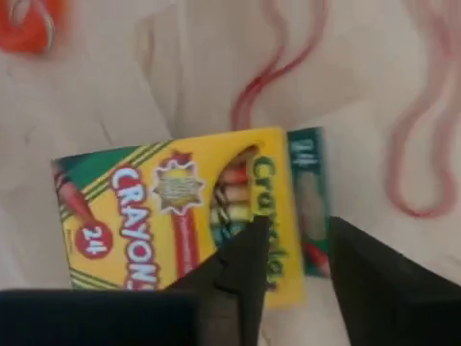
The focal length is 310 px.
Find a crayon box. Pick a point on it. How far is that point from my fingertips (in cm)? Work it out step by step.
Where the fingertips would meet: at (303, 227), depth ≈ 10.9 cm
Crayon box: at (159, 198), depth ≈ 12.0 cm
Ahead = object depth - fingertip depth = 12.0 - 10.9 = 1.1 cm
Right of the fingertips ≈ -5.4 cm
Down from the fingertips ≈ -0.9 cm
Straight-line distance = sqrt(ahead^2 + right^2 + down^2) = sqrt(1.1^2 + (-5.4)^2 + (-0.9)^2) = 5.6 cm
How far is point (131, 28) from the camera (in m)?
0.15
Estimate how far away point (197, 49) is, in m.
0.15
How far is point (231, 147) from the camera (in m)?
0.12
